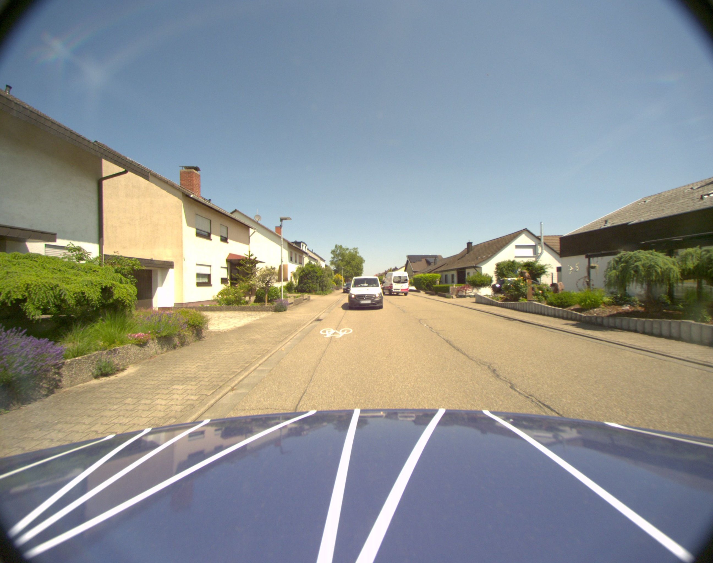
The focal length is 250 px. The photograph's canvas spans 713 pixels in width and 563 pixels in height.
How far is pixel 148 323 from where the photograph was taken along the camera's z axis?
17.6 feet

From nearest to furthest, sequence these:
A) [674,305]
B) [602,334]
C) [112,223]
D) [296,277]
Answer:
[602,334], [674,305], [112,223], [296,277]

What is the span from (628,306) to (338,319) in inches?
459

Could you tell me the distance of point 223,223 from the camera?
16.6 meters

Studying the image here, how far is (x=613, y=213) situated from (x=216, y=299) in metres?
26.1

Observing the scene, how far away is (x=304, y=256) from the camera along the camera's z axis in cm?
4315

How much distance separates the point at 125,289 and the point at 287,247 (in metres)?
25.9

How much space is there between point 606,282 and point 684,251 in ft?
10.3

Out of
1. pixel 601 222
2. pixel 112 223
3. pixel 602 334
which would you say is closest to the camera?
pixel 602 334

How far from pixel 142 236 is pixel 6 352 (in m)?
12.3

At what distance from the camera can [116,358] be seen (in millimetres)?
4295

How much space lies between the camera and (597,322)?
8.35 metres

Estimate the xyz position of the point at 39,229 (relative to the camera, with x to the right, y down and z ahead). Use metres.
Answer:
(-9.56, -1.64, 7.52)

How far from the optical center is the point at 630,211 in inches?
591

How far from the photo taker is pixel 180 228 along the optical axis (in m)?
12.8

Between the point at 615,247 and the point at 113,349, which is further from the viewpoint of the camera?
the point at 615,247

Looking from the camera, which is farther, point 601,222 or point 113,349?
point 601,222

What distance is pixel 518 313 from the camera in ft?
40.2

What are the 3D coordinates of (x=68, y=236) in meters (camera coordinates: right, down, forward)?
(-9.56, -1.56, 8.27)

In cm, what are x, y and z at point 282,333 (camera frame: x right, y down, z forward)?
(-241, 156, 806)

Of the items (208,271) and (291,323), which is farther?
(208,271)

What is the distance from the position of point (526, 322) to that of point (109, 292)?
1270 cm

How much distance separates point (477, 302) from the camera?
1693 cm
